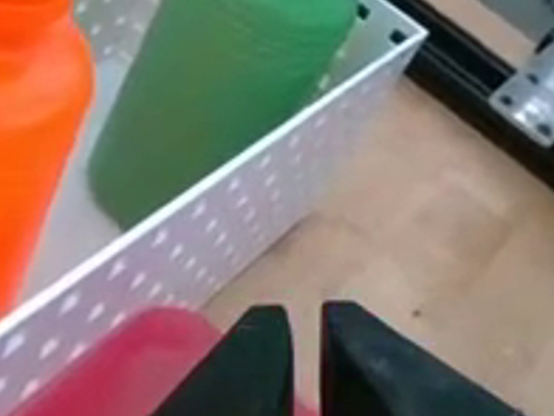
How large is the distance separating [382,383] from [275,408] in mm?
12

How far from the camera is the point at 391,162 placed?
0.54 metres

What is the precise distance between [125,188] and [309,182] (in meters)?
0.08

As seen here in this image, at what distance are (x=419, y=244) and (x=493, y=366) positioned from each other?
0.250 feet

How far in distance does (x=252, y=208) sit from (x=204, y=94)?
0.05 metres

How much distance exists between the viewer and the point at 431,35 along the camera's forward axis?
2.121 feet

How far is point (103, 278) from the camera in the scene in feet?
0.79

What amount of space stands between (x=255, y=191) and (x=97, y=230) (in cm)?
10.3

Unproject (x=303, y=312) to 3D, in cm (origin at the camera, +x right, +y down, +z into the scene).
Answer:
(1.1, 4.8, 42.5)

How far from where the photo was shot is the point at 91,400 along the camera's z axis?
0.997ft

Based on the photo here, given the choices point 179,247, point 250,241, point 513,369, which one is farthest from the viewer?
point 513,369

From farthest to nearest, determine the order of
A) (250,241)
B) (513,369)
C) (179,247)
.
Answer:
1. (513,369)
2. (250,241)
3. (179,247)

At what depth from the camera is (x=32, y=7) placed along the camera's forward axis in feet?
0.70

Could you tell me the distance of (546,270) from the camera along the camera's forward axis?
0.53 metres

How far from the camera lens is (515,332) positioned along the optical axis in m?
0.48

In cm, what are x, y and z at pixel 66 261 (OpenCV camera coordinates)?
(-8.9, 2.2, 37.9)

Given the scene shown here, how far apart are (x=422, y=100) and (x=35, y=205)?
392 mm

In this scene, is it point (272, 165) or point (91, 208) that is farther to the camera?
point (91, 208)

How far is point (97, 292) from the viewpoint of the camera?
244mm

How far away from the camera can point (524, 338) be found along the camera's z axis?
48.1 centimetres

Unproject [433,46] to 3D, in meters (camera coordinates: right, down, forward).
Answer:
(0.107, -0.111, 0.635)

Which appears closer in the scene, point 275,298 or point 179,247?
point 179,247
